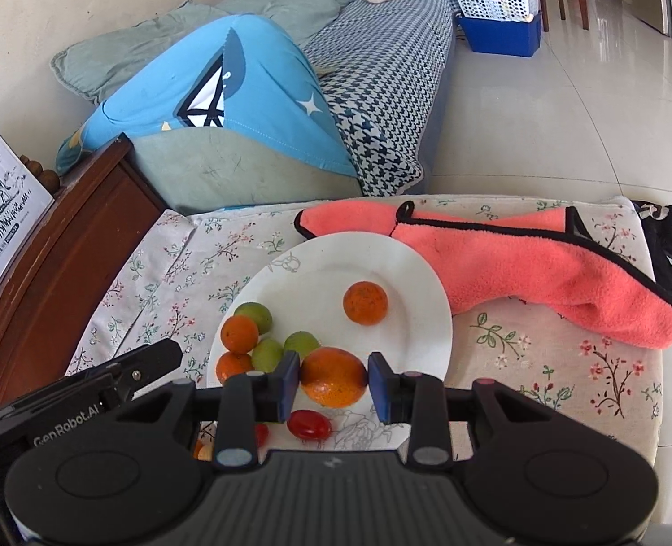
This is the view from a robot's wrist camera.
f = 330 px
Depth of pixel column 343, row 1 from the viewer? approximately 110.3 cm
For this image, is pixel column 534, row 217 less than 40 cm away from the camera? Yes or no? yes
How far would I have to move to get from pixel column 276, row 208 to pixel column 453, row 344 in a straight line? approximately 27.3 cm
What's the distance between pixel column 534, row 217 and pixel column 359, row 277? approximately 14.7 cm
Report the depth value at pixel column 359, row 277. approximately 26.9 cm
Pixel column 530, row 376 or pixel column 208, row 199: which one is farther away from the camera? pixel column 208, row 199
Does pixel column 276, row 208 appear deeper in the image than pixel column 453, row 344? Yes or no? yes
